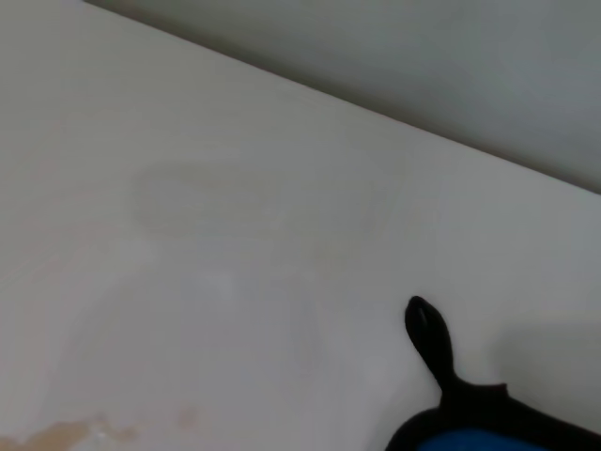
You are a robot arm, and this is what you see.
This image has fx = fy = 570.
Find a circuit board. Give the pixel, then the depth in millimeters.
I don't see any circuit board in this image.
